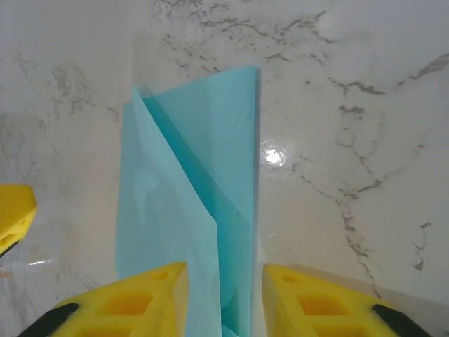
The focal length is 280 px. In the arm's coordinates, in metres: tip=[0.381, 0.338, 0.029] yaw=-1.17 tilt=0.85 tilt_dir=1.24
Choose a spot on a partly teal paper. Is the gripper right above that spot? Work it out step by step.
Partly teal paper: at (165, 226)
Spot straight below the gripper: (249, 269)
Offset right in the image ≈ -0.049 m
Offset up in the image ≈ 0.013 m
Image right, in the arm's axes = (cos(yaw), sin(yaw)) = (cos(-1.17), sin(-1.17)) = (0.390, -0.921)
Image up, in the arm's axes = (-sin(yaw), cos(yaw)) = (0.921, 0.390)
Move = offset right × image right + offset up × image up = -0.049 × (0.390, -0.921) + 0.013 × (0.921, 0.390) = (-0.007, 0.050) m
Goal = tip + move = (0.381, 0.338) + (-0.007, 0.050) = (0.374, 0.388) m
Length of the move = √((-0.007)² + 0.050²) = 0.050 m
Lined up (within 0.02 m)? 0.050 ≥ 0.02, so no
